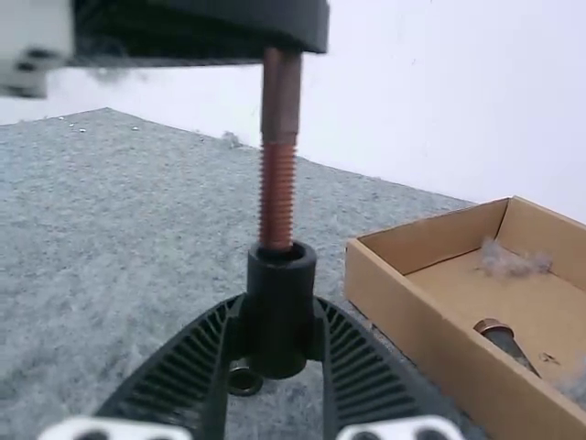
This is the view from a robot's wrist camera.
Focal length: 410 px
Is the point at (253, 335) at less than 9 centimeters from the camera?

No

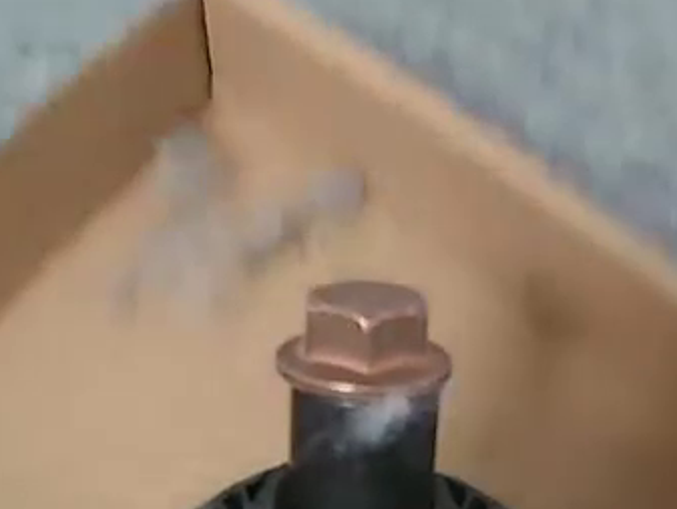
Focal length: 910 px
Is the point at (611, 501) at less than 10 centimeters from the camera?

No

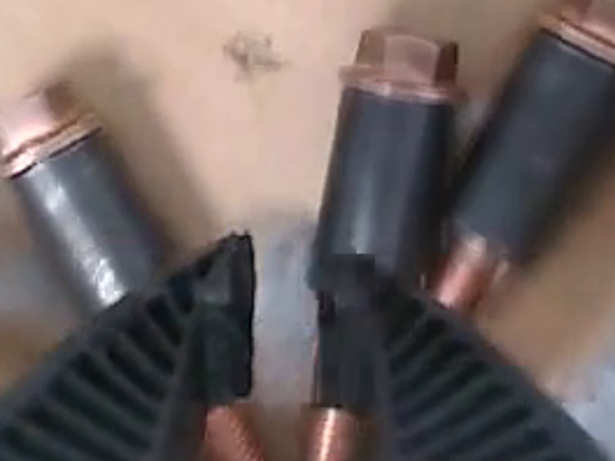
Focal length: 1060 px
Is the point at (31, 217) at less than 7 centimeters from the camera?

No

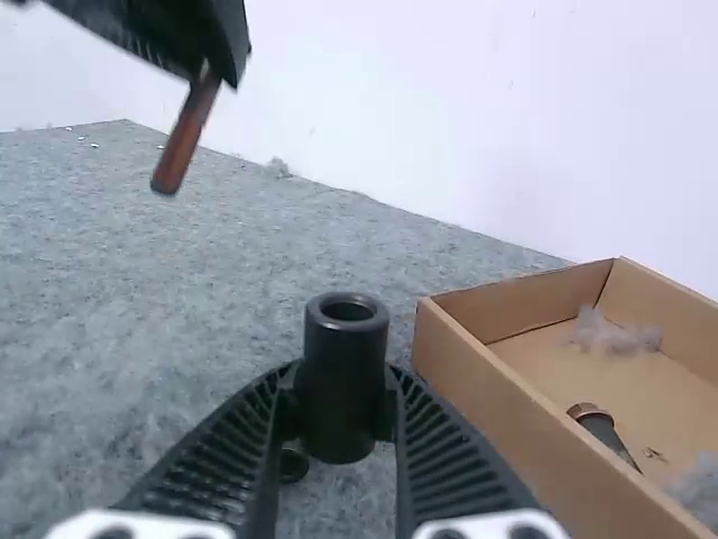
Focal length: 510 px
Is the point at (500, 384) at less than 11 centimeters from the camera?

No

